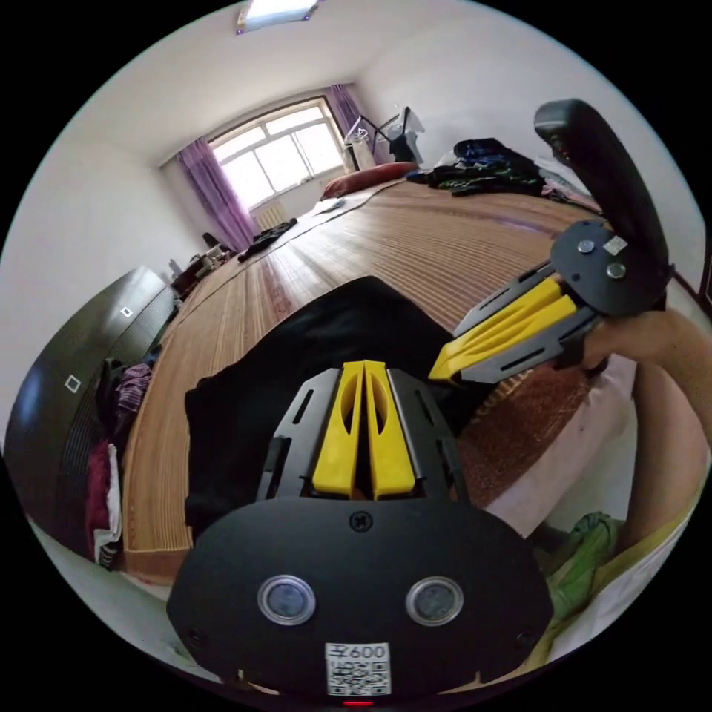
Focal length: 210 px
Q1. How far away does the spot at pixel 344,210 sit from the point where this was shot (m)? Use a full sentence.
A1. Measured from the camera, the spot at pixel 344,210 is 1.190 metres away.

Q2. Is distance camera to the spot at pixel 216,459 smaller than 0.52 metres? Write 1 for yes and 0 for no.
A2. 1

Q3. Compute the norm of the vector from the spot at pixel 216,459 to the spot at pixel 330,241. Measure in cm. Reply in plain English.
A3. Straight-line distance, the spot at pixel 216,459 to the spot at pixel 330,241: 88.3 centimetres.

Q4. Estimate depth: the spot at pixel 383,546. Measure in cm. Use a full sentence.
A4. Along the camera's viewing axis, the spot at pixel 383,546 is 4.1 centimetres out.

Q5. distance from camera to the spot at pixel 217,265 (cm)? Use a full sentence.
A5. Looking through the camera, the spot at pixel 217,265 is about 237.0 centimetres away.

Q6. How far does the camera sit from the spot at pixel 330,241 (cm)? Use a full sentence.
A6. Seen from the camera, the spot at pixel 330,241 lies at a depth of 81.4 centimetres.

